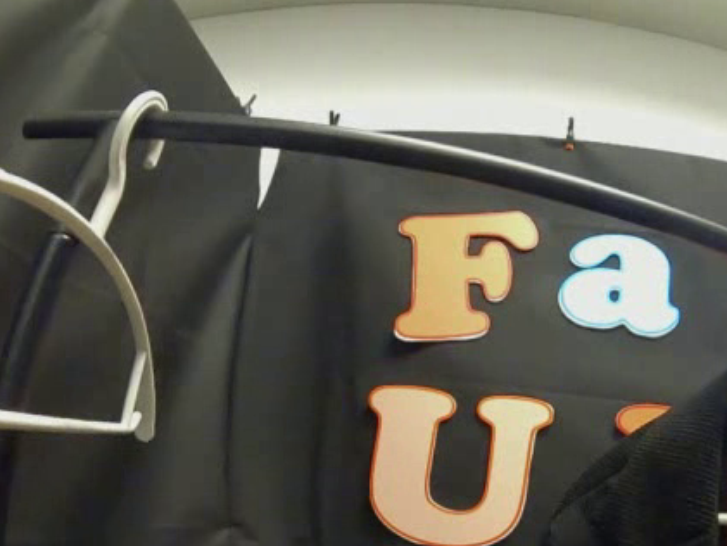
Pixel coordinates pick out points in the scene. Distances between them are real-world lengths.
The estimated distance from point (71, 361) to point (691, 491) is 749 millimeters.
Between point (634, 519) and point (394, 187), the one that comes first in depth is point (634, 519).
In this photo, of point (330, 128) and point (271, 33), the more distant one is point (271, 33).
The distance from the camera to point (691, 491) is 246 millimeters.
